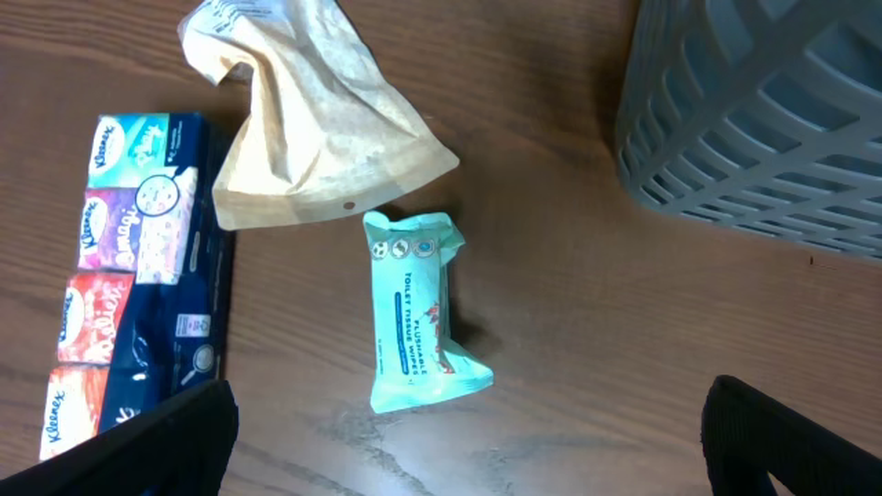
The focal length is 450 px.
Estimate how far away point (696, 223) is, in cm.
31.0
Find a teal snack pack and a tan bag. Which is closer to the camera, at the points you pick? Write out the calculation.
Teal snack pack: at (430, 372), depth ≈ 26.0 cm
Tan bag: at (335, 150), depth ≈ 29.9 cm
Depths: 26.0 < 29.9
Closer: teal snack pack
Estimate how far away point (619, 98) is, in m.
0.326
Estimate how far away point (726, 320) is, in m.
0.299
